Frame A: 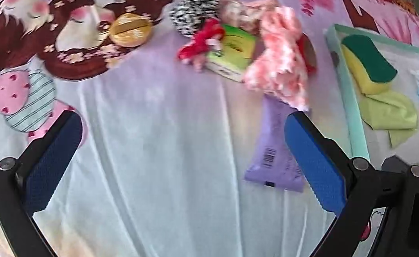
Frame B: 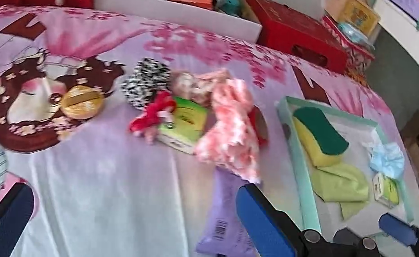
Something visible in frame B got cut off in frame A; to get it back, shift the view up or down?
up

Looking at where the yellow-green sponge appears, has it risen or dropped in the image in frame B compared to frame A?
dropped

